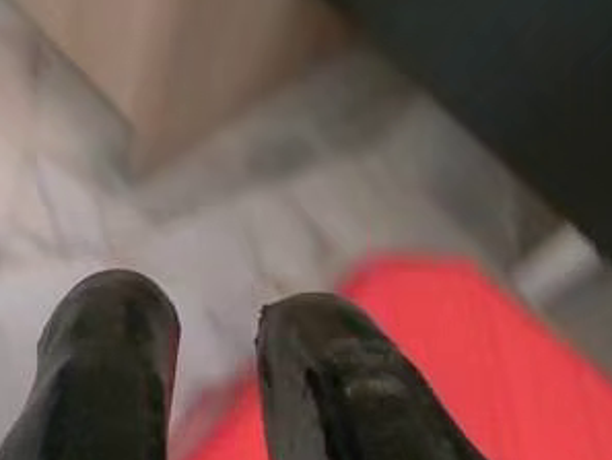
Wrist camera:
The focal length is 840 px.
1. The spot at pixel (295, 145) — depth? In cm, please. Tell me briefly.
Somewhere near 100.5 cm.
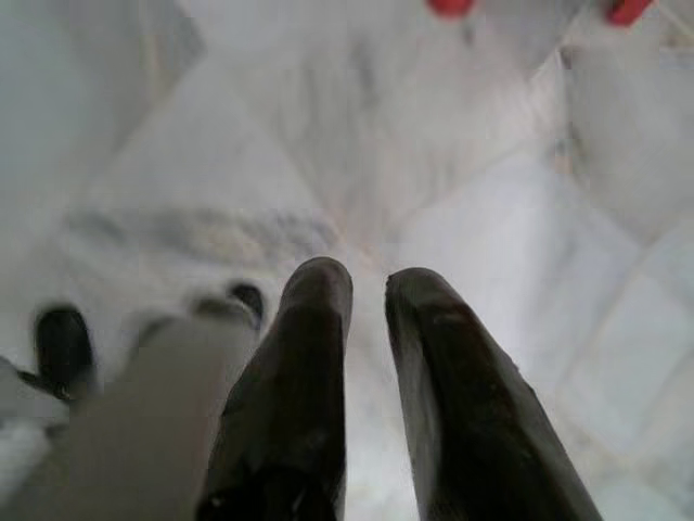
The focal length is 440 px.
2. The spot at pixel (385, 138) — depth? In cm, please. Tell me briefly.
Somewhere near 65.2 cm.
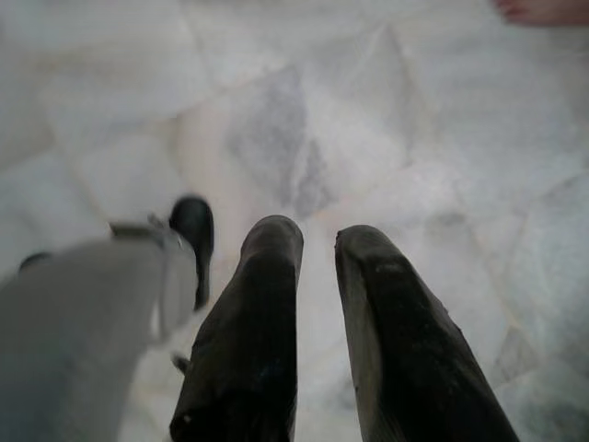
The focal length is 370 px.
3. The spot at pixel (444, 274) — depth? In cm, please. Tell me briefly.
Somewhere near 69.2 cm.
